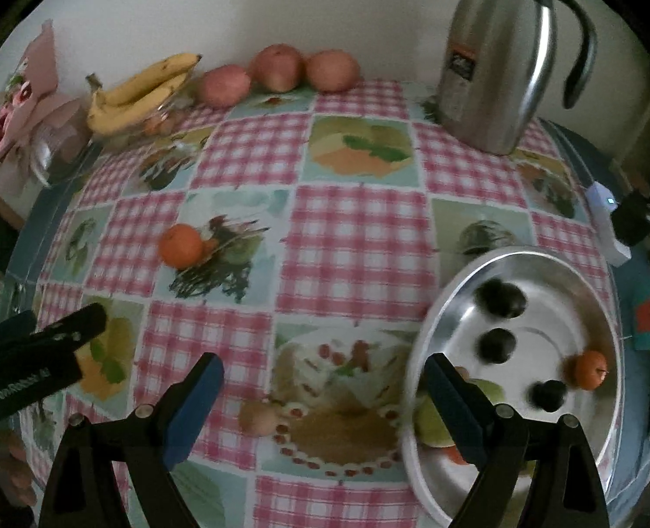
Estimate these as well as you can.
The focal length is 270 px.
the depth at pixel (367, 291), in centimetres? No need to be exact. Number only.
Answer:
20
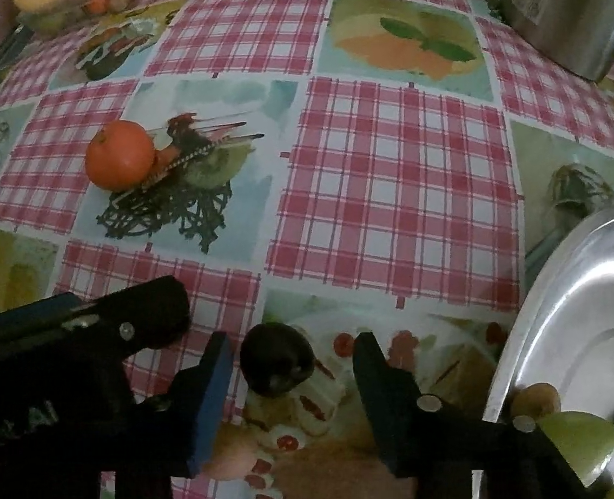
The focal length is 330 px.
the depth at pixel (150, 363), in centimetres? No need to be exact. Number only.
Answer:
14
